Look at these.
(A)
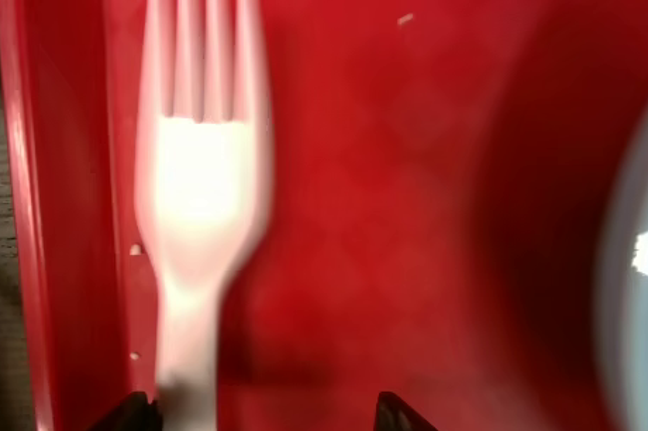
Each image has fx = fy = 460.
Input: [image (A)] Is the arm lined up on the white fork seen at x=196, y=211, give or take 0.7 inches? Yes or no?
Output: No.
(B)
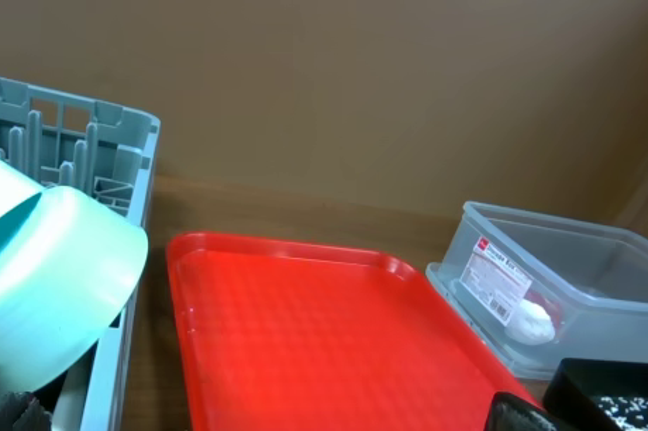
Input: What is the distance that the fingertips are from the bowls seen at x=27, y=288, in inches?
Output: 5.6 inches.
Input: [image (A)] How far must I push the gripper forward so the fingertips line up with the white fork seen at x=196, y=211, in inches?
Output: 0.6 inches.
